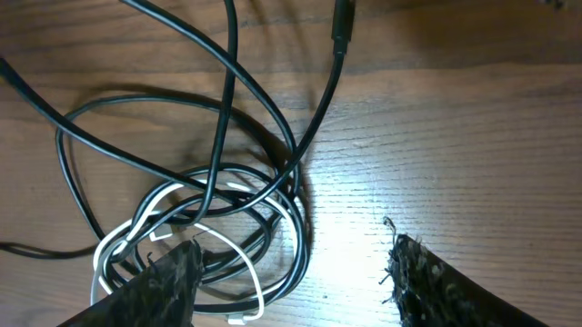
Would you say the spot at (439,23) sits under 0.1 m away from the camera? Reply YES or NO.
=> NO.
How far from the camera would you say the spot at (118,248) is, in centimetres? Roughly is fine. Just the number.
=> 20
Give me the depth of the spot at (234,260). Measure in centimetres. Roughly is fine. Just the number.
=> 21
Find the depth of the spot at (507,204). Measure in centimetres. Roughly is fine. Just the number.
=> 15
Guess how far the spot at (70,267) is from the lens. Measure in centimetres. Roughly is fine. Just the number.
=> 28
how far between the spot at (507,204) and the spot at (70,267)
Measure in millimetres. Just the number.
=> 356
